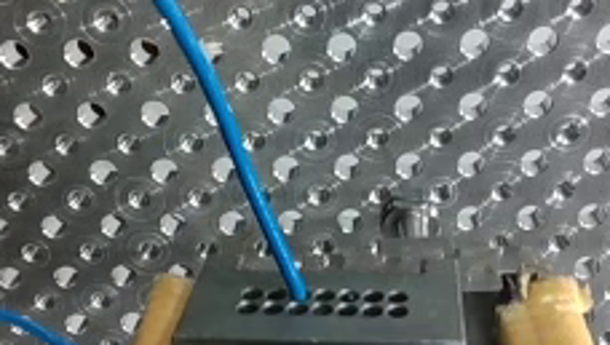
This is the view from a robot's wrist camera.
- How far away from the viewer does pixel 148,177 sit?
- About 26.9 cm.
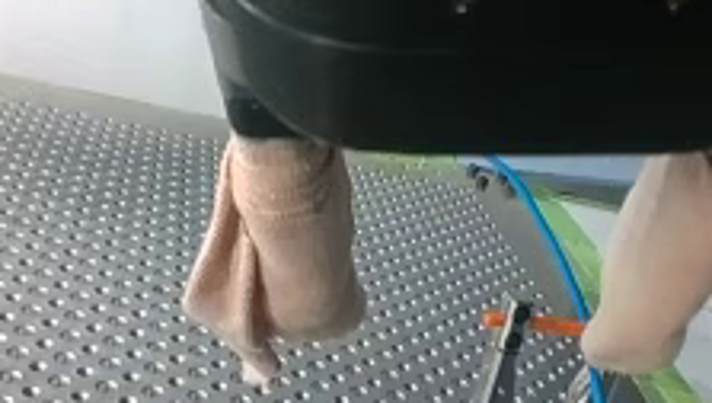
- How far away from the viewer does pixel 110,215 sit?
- About 61.5 cm.
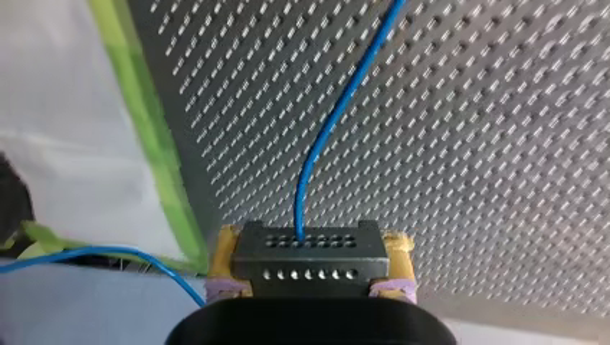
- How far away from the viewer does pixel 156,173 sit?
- About 52.1 cm.
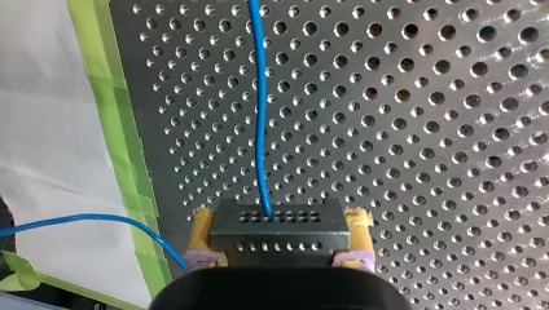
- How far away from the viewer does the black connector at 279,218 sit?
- About 11.9 cm.
